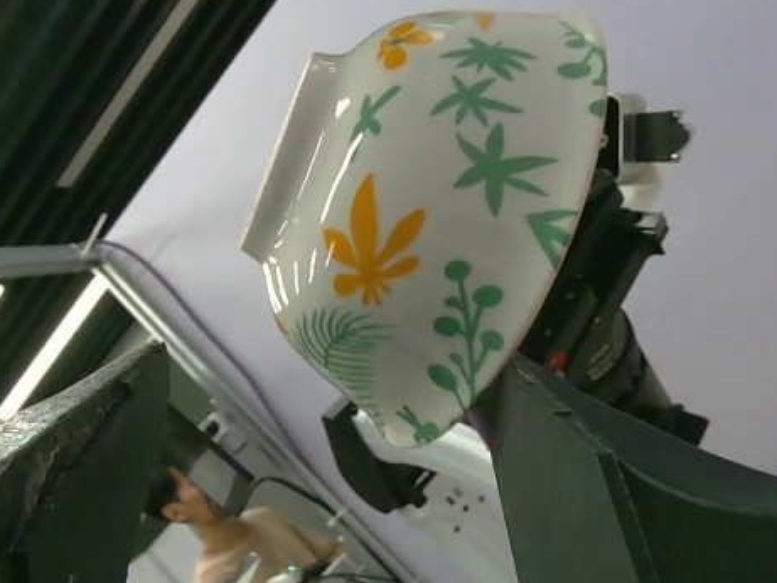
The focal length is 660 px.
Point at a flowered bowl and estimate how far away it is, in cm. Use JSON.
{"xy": [427, 184], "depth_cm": 13.7}
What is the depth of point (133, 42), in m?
2.02
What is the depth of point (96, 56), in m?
2.01
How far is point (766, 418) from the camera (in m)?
0.78
